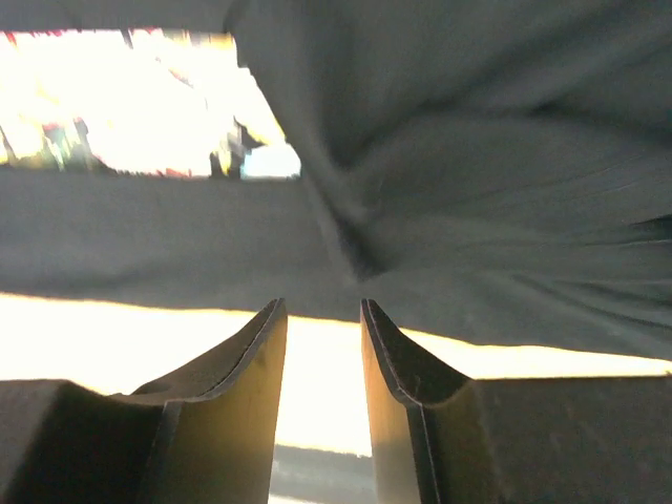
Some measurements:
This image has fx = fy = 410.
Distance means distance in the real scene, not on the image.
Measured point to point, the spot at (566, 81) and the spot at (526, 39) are 0.8 in apart.
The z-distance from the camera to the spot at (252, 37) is 6.5 in.
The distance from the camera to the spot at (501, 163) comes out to 6.6 in.
